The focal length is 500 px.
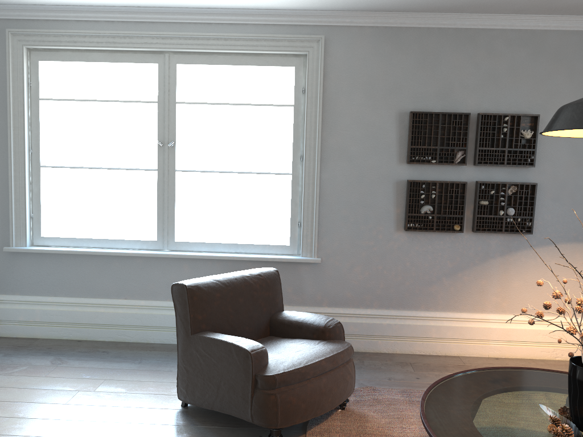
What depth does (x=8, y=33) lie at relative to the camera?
13.4 feet

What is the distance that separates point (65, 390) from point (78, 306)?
3.51ft

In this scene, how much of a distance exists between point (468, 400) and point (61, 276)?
3429 mm

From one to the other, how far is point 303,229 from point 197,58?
164 cm

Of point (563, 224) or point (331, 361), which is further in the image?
point (563, 224)

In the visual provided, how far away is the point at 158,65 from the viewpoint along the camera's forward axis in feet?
13.6

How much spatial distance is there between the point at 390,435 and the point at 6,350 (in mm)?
3047

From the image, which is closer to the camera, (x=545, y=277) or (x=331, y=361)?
(x=331, y=361)

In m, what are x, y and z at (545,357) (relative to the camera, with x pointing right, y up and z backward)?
(2.09, -1.17, -4.15)

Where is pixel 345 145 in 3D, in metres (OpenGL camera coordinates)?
(0.44, 0.57, -4.10)

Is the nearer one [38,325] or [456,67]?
[456,67]

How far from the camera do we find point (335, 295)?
4.21m

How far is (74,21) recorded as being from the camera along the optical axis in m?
4.10

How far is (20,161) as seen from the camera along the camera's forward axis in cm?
420

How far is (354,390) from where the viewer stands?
3.38m

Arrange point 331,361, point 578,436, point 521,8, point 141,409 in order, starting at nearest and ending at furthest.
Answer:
point 578,436 → point 331,361 → point 141,409 → point 521,8

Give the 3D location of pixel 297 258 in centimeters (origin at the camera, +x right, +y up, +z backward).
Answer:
(5, -36, -413)

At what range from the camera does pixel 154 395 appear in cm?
329

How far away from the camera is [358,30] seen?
402 cm

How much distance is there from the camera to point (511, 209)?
4032mm

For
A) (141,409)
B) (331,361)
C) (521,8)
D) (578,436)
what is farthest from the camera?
(521,8)

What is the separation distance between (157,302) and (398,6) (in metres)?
3.05

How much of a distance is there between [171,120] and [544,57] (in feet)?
9.93
